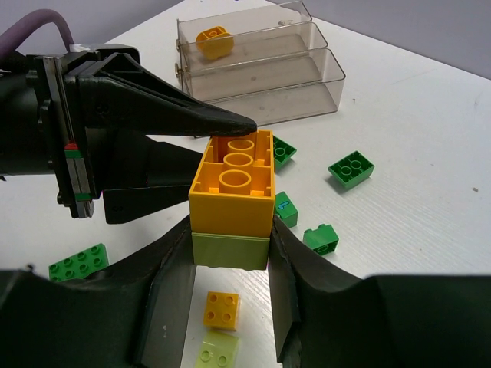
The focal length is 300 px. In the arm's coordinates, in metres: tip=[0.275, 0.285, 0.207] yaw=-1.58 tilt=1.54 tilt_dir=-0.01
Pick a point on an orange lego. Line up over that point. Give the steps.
Orange lego: at (232, 188)
Going straight down, the gripper lands at: (233, 221)
Error right in the picture: about 0.004 m
Error up in the picture: about -0.006 m, after correcting for the viewing angle (in raw pixels, the point is above the landing spot)
Picture right, in the arm's axes = (cos(yaw), sin(yaw)) = (cos(-1.58), sin(-1.58)) = (-0.009, -1.000)
Picture up, in the arm's axes = (-sin(yaw), cos(yaw)) = (1.000, -0.009)
Move = error right * picture right + error up * picture up = 0.004 * (-0.009, -1.000) + (-0.006) * (1.000, -0.009) = (-0.006, -0.004) m
New position = tip + move = (0.275, 0.285) + (-0.006, -0.004) = (0.269, 0.281) m
Length of the move = sqrt((-0.006)^2 + (-0.004)^2) = 0.007 m
Already lined up (within 0.02 m)? 0.007 < 0.02, so yes
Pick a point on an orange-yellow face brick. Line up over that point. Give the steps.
Orange-yellow face brick: at (222, 304)
Going straight down, the gripper lands at: (233, 221)
Error right in the picture: about -0.032 m
Error up in the picture: about 0.011 m, after correcting for the viewing angle (in raw pixels, the point is below the landing spot)
Picture right, in the arm's axes = (cos(yaw), sin(yaw)) = (cos(-1.58), sin(-1.58)) = (-0.009, -1.000)
Picture up, in the arm's axes = (-sin(yaw), cos(yaw)) = (1.000, -0.009)
Move = error right * picture right + error up * picture up = -0.032 * (-0.009, -1.000) + 0.011 * (1.000, -0.009) = (0.011, 0.032) m
New position = tip + move = (0.275, 0.285) + (0.011, 0.032) = (0.286, 0.317) m
Length of the move = sqrt(0.011^2 + 0.032^2) = 0.034 m
Already lined up (within 0.02 m)? 0.034 >= 0.02, so no
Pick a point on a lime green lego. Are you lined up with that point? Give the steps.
Lime green lego: at (213, 251)
Going straight down, the gripper lands at: (233, 221)
Error right in the picture: about -0.007 m
Error up in the picture: about -0.019 m
Picture right, in the arm's axes = (cos(yaw), sin(yaw)) = (cos(-1.58), sin(-1.58)) = (-0.009, -1.000)
Picture up, in the arm's axes = (-sin(yaw), cos(yaw)) = (1.000, -0.009)
Move = error right * picture right + error up * picture up = -0.007 * (-0.009, -1.000) + (-0.019) * (1.000, -0.009) = (-0.019, 0.007) m
New position = tip + move = (0.275, 0.285) + (-0.019, 0.007) = (0.256, 0.292) m
Length of the move = sqrt((-0.019)^2 + 0.007^2) = 0.02025 m
Lined up (within 0.02 m)? 0.02025 >= 0.02, so no
